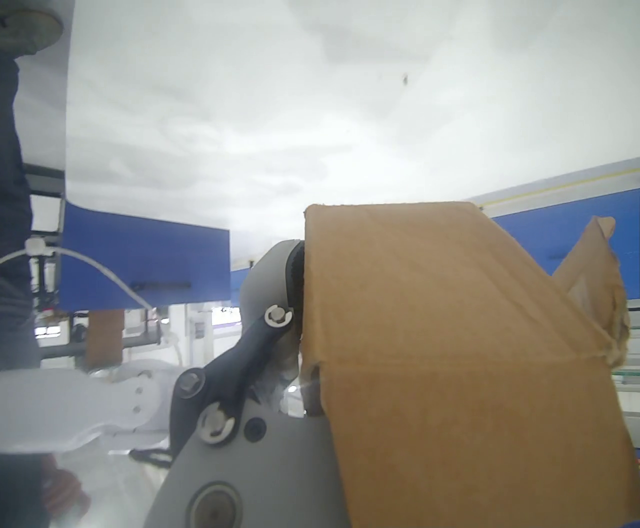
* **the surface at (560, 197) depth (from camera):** 2205 millimeters
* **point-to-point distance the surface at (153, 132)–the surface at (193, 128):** 43 millimeters
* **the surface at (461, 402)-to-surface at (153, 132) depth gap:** 187 millimeters
